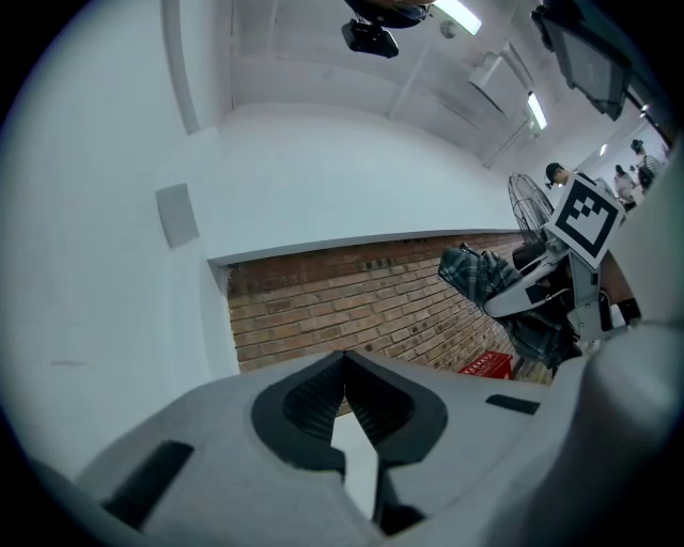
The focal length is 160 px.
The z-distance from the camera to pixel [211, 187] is 62.7 cm.
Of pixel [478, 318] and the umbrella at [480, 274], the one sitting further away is pixel [478, 318].
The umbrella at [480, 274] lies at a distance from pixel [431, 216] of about 95.4 cm.
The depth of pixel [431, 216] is 95.1 cm.
